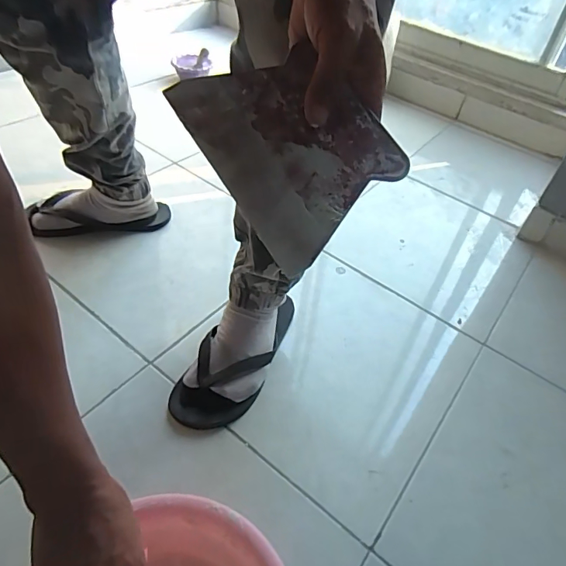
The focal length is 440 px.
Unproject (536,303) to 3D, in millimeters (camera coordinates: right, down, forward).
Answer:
(517, 41, 865)

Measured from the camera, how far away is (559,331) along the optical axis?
81.5 centimetres

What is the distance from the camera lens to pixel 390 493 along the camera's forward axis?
0.58m

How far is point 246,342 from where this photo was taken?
2.173 ft

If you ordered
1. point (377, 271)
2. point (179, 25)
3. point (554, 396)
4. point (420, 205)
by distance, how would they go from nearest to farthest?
point (554, 396)
point (377, 271)
point (420, 205)
point (179, 25)

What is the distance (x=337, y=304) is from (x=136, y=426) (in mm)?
395

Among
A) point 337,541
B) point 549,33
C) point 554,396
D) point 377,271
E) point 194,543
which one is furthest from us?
point 549,33

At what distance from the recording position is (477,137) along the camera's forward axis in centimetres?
134.5

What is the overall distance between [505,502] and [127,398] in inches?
21.72

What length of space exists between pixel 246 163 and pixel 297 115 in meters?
0.05

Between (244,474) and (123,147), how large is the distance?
0.54 meters

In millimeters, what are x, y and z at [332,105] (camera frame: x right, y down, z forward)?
(36, -131, 314)

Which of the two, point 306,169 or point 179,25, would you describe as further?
point 179,25

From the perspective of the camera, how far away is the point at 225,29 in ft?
5.77

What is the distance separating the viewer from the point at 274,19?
1.216 ft

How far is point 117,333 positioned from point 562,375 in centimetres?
76.1

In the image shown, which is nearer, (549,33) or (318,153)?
(318,153)

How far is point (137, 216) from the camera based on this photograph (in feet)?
2.93

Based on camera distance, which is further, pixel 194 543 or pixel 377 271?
pixel 377 271

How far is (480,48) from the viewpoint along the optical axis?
1.30m

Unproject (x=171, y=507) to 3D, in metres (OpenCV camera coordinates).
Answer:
(-0.118, 0.240, 0.487)

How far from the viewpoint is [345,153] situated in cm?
31.5

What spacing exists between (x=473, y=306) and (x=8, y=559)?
79.6 cm
